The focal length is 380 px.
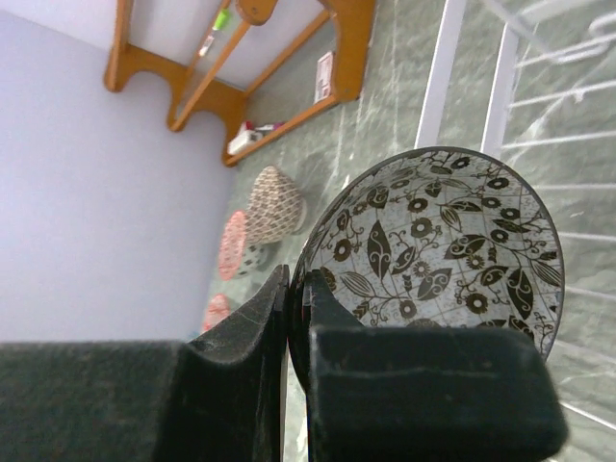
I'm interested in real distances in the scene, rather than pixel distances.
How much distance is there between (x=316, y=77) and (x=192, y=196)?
439 mm

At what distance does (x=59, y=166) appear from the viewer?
2.509ft

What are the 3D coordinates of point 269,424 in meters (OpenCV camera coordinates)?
(-0.009, 0.039, 0.075)

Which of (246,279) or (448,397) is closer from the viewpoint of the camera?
(448,397)

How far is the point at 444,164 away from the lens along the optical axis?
0.161 meters

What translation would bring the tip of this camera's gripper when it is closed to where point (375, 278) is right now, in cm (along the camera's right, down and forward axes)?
(3.2, 0.7, 3.2)

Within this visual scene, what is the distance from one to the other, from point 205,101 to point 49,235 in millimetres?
431

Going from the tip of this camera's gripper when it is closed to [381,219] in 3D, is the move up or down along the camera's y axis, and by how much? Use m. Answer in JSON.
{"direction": "up", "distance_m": 0.021}

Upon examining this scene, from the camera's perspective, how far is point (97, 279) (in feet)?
2.604

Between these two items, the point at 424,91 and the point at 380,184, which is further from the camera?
the point at 424,91

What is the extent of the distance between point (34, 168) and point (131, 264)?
0.264m

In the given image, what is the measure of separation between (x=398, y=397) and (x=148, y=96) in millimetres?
955

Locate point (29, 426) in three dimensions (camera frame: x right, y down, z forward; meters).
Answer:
(-0.022, 0.015, 0.029)

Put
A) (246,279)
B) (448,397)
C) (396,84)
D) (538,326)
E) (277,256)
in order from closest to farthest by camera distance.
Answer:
(448,397) → (538,326) → (396,84) → (277,256) → (246,279)

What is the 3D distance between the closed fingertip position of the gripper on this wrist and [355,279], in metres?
0.038

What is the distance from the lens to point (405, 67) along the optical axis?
415 mm

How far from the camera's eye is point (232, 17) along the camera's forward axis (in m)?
0.581

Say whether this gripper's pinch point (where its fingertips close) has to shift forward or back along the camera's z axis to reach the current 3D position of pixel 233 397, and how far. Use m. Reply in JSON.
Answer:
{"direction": "back", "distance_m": 0.097}

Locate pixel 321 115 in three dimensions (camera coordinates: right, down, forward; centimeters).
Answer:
(1.0, -17.0, 56.8)

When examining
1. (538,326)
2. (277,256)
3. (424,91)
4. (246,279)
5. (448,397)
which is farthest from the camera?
(246,279)

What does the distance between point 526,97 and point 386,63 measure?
21.2 centimetres

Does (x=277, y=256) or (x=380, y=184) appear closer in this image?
(x=380, y=184)

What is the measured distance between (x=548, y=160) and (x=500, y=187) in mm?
125

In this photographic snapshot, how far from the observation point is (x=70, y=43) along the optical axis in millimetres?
781

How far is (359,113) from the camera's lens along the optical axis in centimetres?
47.8

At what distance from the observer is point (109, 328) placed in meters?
0.803

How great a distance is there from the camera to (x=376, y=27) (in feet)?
1.597
